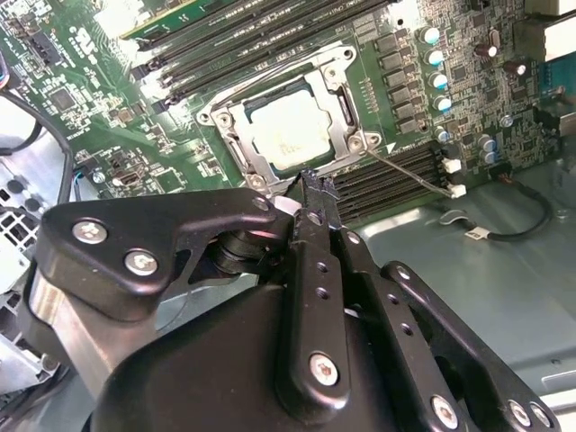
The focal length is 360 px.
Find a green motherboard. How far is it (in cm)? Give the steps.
Location: (173, 96)
Endpoints: (44, 112), (531, 112)
Size in pixels = 531 - 44 = 487 px
Physical size ≈ 30.5 cm
Distance from the camera = focal length · physical size / size in pixels = 360 · 30.5 / 487 = 22.5 cm
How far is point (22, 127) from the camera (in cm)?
23.5
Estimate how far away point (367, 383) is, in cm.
7.1
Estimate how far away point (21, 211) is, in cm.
24.5
